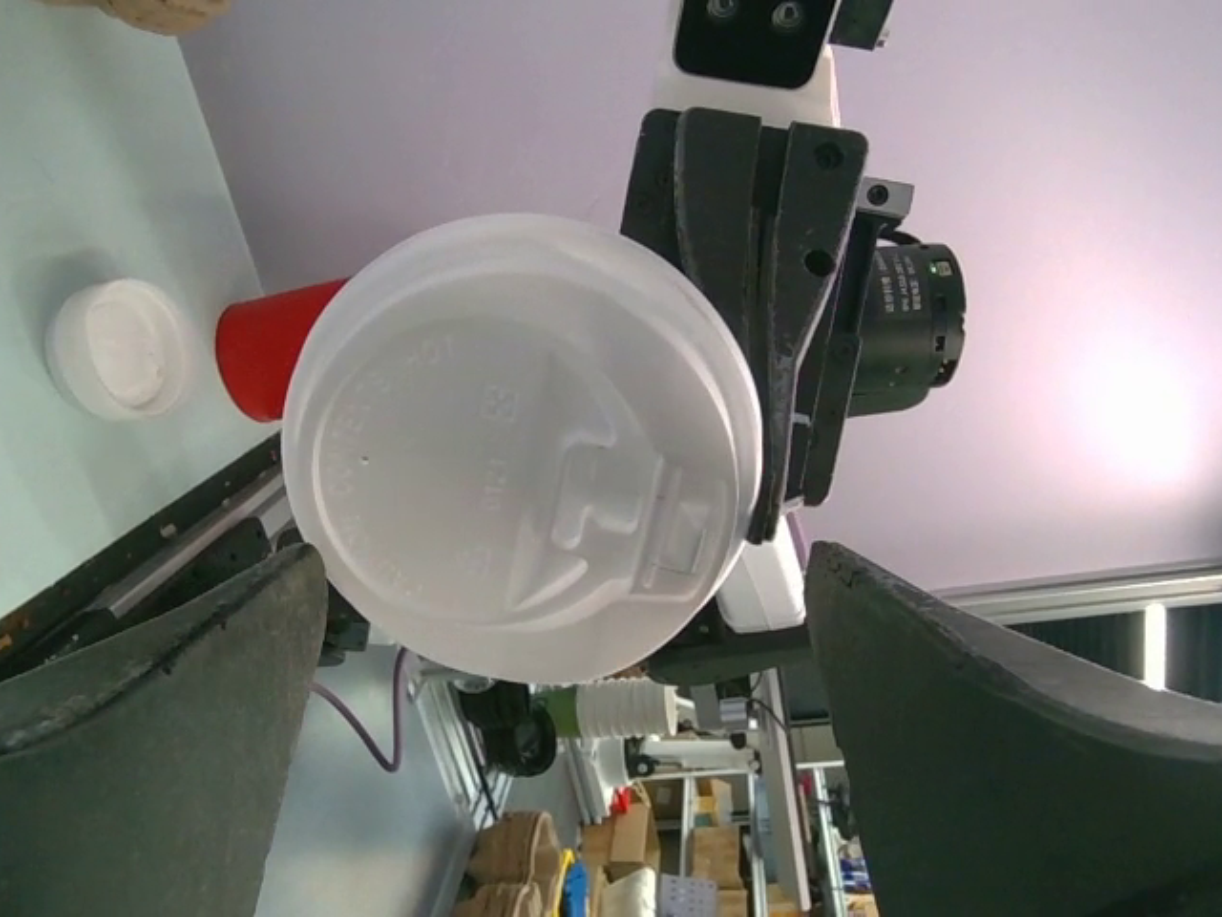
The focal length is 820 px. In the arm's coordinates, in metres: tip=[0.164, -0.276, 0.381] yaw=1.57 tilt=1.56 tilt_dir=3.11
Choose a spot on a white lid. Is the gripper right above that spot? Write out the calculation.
White lid: at (518, 440)
Going straight down, the gripper lands at: (562, 559)
Gap right in the image ≈ -0.024 m
Gap up in the image ≈ 0.010 m
Image right, in the arm's axes = (cos(yaw), sin(yaw)) = (cos(1.57), sin(1.57)) = (0.001, 1.000)
Image up, in the arm's axes = (-sin(yaw), cos(yaw)) = (-1.000, 0.001)
Move = gap right * image right + gap up * image up = -0.024 * (0.001, 1.000) + 0.010 * (-1.000, 0.001) = (-0.010, -0.024) m
New position = tip + move = (0.164, -0.276) + (-0.010, -0.024) = (0.154, -0.300) m
Length of the move = sqrt((-0.010)^2 + (-0.024)^2) = 0.026 m
Lined up (within 0.02 m)? 0.026 >= 0.02, so no
